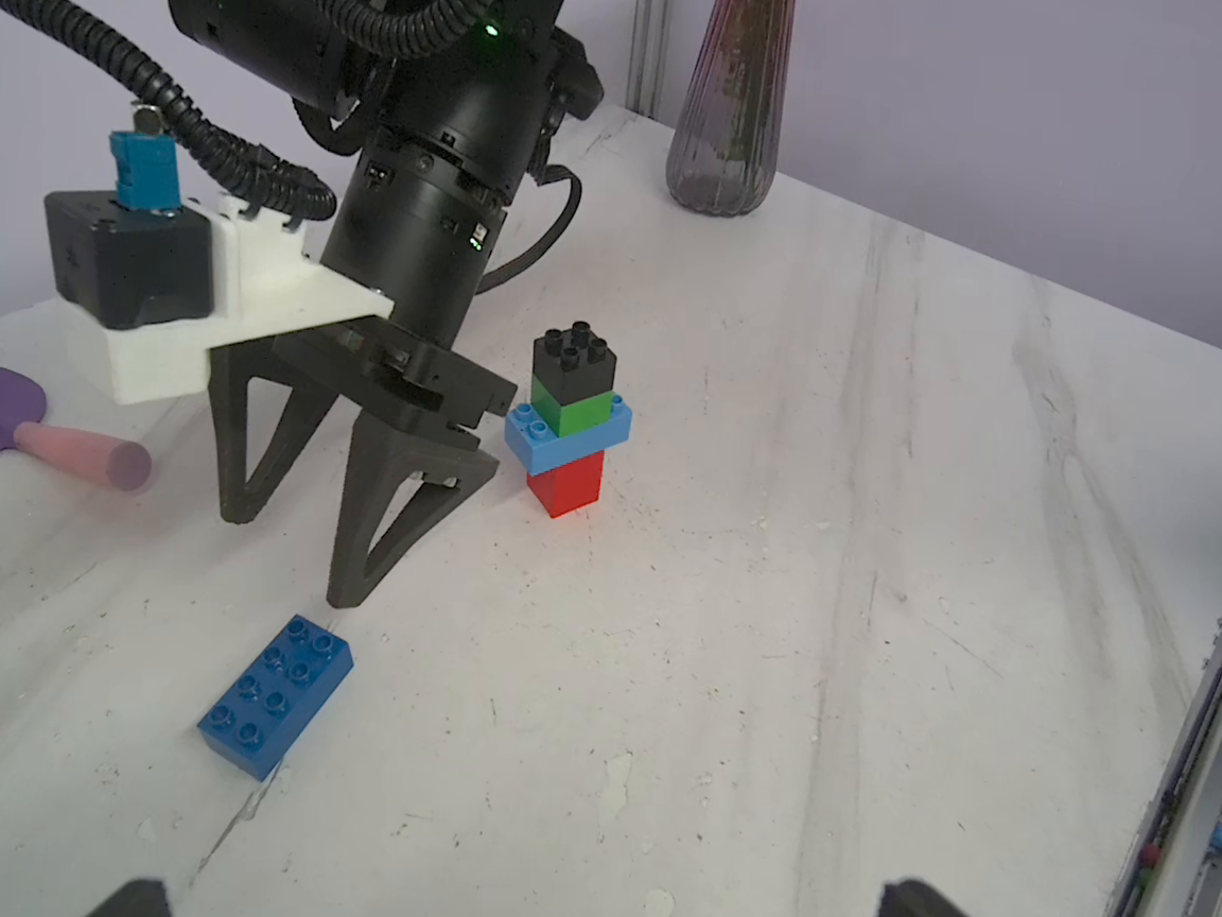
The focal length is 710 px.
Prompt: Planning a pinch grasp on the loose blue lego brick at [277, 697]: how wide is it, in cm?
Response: 3.6 centimetres

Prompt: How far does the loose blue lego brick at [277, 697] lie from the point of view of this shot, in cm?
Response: 31.6 centimetres

